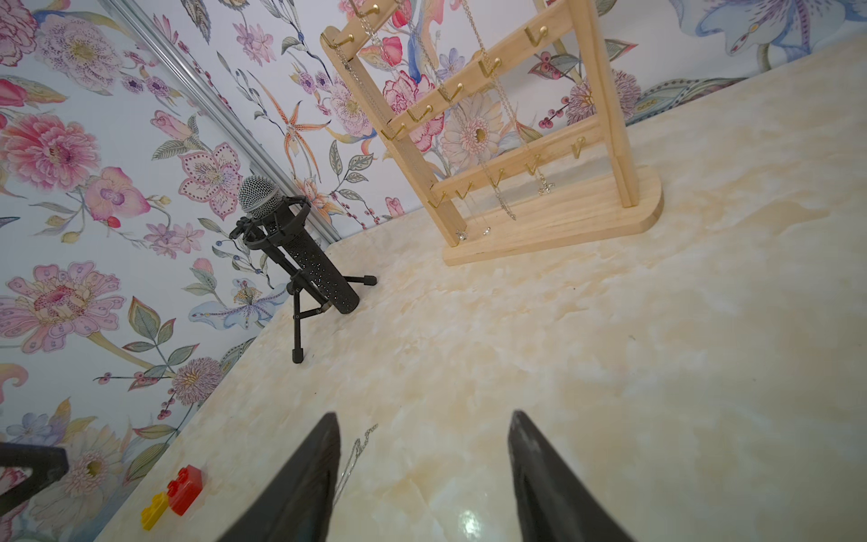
(1) Imagine walking toward the camera from a point far beyond both objects along its line of sight. Which would you reach second, the black tripod seen at (281,235) or the gold clasp seen at (543,30)?
Solution: The gold clasp
(2) If the gripper moved left, as seen from its wrist camera, would that carry it toward the black tripod seen at (281,235)?
Solution: Yes
(3) If you ran a tape measure from the lens to each object, which of the black tripod seen at (281,235) or the gold clasp seen at (543,30) would give the smaller reading?
Solution: The gold clasp
(4) Turned a quarter turn counterclockwise, would the gold clasp seen at (543,30) sit above the black tripod seen at (281,235) in the picture?
Solution: Yes
